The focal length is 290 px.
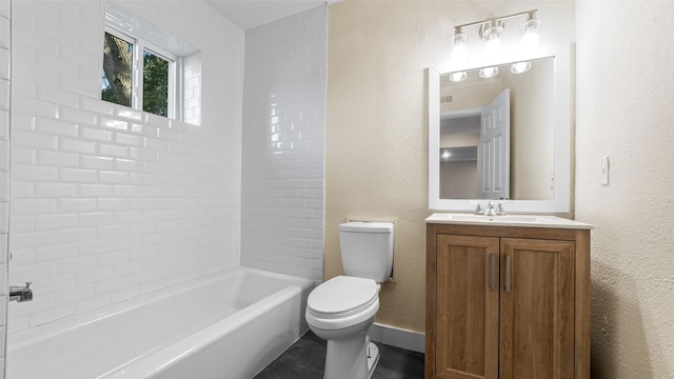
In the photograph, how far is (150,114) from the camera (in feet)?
6.21

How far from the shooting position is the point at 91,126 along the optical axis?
159 centimetres

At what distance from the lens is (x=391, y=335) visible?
2.03m

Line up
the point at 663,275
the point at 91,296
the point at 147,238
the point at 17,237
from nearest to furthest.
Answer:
the point at 663,275, the point at 17,237, the point at 91,296, the point at 147,238

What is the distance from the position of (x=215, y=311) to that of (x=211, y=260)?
15.4 inches

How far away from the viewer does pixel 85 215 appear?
159 centimetres

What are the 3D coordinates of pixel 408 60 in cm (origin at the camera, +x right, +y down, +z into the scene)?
(50, -90, 201)

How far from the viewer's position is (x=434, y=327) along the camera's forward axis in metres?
1.47

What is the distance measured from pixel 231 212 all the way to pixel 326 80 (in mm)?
1390

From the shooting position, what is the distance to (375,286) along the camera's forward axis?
167 cm

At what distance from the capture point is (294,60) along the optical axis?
7.96ft

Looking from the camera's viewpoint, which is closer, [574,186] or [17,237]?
[17,237]

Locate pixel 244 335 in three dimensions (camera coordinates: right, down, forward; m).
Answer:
(-0.50, 0.80, 1.58)

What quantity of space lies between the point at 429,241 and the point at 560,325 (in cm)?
65

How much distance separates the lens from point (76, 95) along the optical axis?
154 cm

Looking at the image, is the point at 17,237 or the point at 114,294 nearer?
the point at 17,237

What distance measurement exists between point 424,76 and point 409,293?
149cm

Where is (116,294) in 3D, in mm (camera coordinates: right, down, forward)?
(-1311, 623, 1719)

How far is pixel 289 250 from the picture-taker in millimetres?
2416

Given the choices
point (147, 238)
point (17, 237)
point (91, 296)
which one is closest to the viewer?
point (17, 237)

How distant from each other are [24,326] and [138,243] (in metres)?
0.60

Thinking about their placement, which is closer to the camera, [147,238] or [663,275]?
[663,275]

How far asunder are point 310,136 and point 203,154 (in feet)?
2.80
